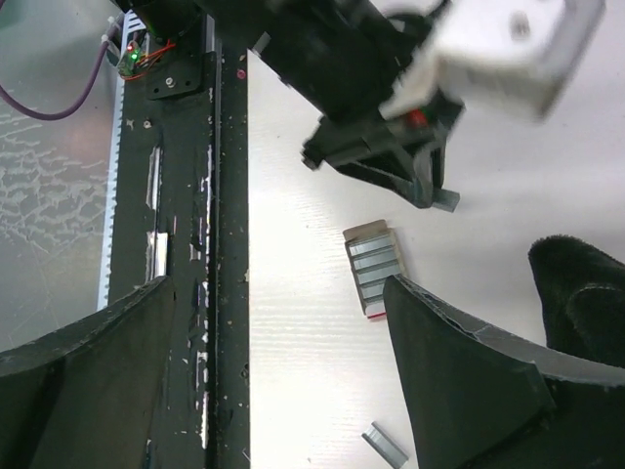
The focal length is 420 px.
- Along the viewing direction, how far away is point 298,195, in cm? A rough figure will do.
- Around 40cm
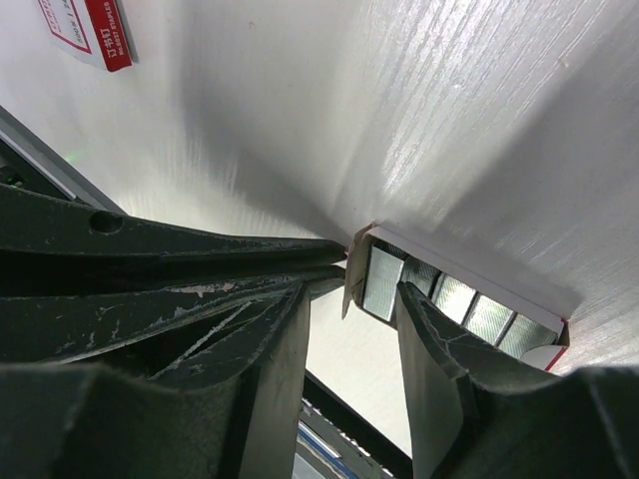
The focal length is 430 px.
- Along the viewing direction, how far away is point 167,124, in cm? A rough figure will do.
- Around 19cm
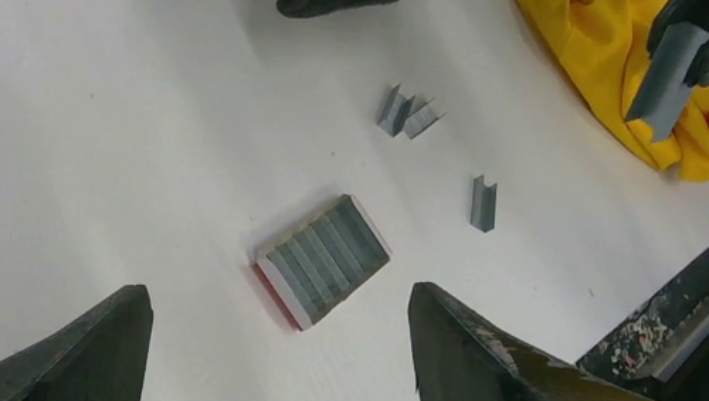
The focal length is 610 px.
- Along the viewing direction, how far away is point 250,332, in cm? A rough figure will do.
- Around 27cm
